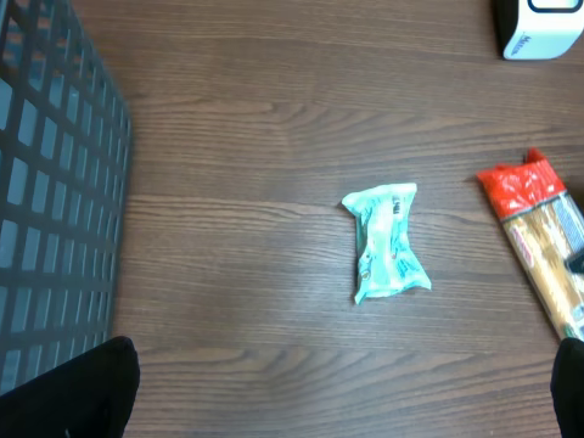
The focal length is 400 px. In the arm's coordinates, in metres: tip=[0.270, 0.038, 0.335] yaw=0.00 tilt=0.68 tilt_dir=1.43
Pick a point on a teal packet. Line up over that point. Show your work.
Teal packet: at (392, 273)
Going straight down, the gripper lands at: (302, 319)
Offset right in the image ≈ 0.094 m
Offset up in the image ≈ 0.050 m
Image right, in the arm's axes = (cos(yaw), sin(yaw)) = (cos(0.00), sin(0.00)) = (1.000, 0.000)
Image up, in the arm's axes = (-sin(yaw), cos(yaw)) = (0.000, 1.000)
Move = offset right × image right + offset up × image up = 0.094 × (1.000, 0.000) + 0.050 × (0.000, 1.000) = (0.094, 0.050) m
Target = tip + move = (0.270, 0.038) + (0.094, 0.050) = (0.364, 0.088) m
Distance to move = √(0.094² + 0.050²) = 0.106 m
Lined up before moving (within 0.02 m)? 0.106 ≥ 0.02, so no
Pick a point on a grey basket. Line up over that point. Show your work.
Grey basket: at (38, 111)
Going straight down, the gripper lands at: (302, 319)
Offset right in the image ≈ -0.172 m
Offset up in the image ≈ 0.130 m
Image right, in the arm's axes = (cos(yaw), sin(yaw)) = (cos(0.00), sin(0.00)) = (1.000, 0.000)
Image up, in the arm's axes = (-sin(yaw), cos(yaw)) = (0.000, 1.000)
Move = offset right × image right + offset up × image up = -0.172 × (1.000, 0.000) + 0.130 × (0.000, 1.000) = (-0.172, 0.130) m
Target = tip + move = (0.270, 0.038) + (-0.172, 0.130) = (0.098, 0.168) m
Distance to move = √((-0.172)² + 0.130²) = 0.216 m
Lined up before moving (within 0.02 m)? 0.216 ≥ 0.02, so no
